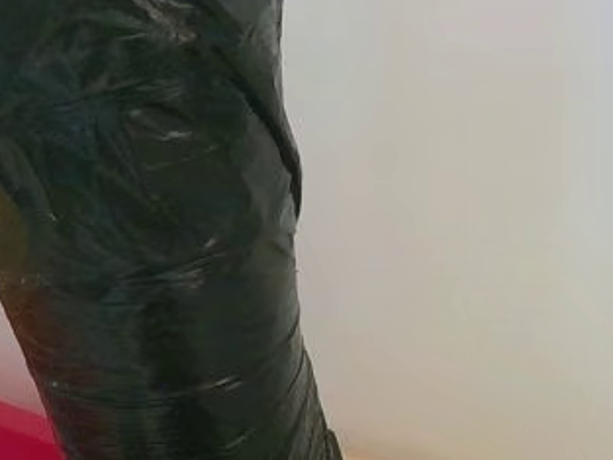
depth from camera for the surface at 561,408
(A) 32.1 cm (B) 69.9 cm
A

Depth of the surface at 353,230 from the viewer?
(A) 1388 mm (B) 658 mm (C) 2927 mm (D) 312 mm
D

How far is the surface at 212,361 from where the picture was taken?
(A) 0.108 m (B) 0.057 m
A

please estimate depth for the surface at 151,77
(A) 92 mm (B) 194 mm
A

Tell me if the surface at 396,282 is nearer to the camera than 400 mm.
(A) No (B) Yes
B

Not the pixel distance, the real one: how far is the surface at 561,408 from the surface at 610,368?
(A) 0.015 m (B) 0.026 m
B

